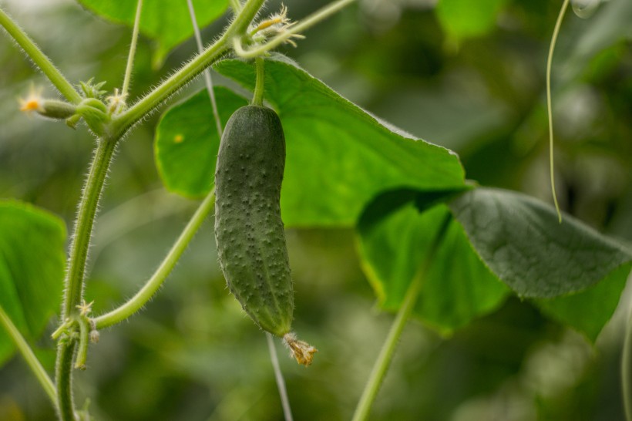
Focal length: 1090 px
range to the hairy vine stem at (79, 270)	440 millimetres.
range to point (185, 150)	568 millimetres.
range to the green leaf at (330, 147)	590 millimetres.
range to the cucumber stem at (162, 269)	473 millimetres.
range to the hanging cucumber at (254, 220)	413 millimetres.
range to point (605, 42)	635 millimetres.
